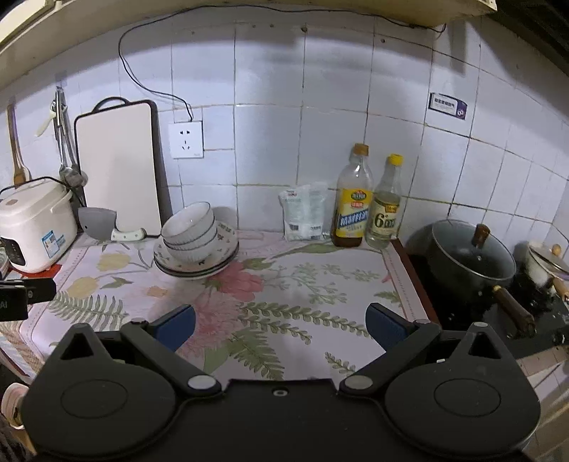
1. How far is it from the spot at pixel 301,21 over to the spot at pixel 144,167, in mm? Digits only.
511
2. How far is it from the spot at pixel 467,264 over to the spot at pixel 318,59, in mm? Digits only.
550
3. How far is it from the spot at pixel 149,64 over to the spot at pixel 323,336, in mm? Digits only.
711
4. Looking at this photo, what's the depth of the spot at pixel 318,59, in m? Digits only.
0.471
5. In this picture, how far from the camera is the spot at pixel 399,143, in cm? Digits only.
57.2
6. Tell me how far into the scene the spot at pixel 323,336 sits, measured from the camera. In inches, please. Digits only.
17.9
